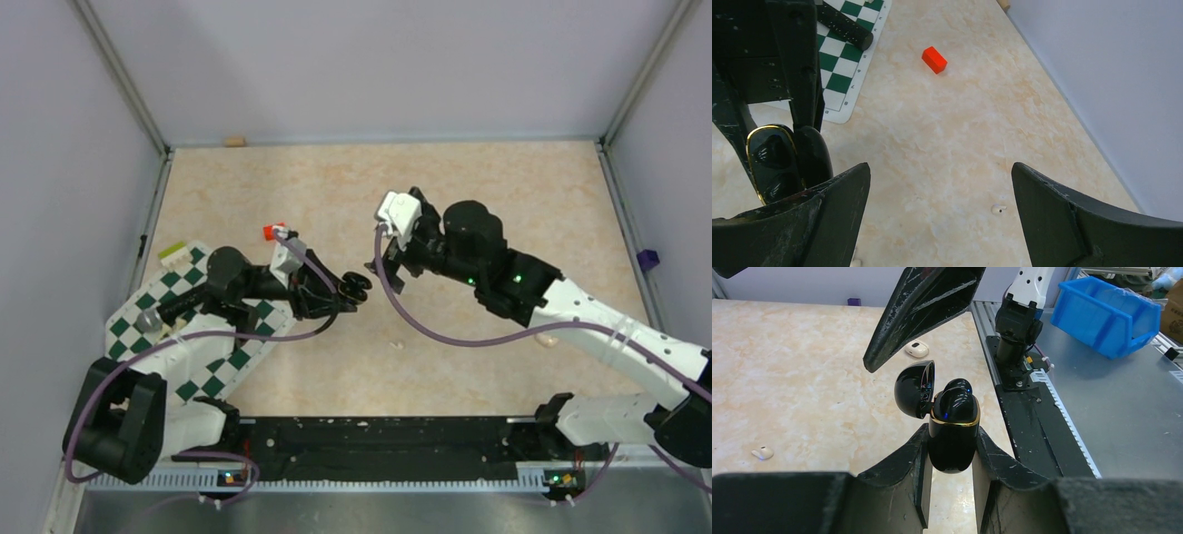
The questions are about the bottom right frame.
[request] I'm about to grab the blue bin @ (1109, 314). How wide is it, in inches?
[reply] Approximately 10.3 in.
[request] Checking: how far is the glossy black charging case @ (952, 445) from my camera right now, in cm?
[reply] Its depth is about 10.1 cm.
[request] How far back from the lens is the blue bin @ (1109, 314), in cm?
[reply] Depth: 56.8 cm.
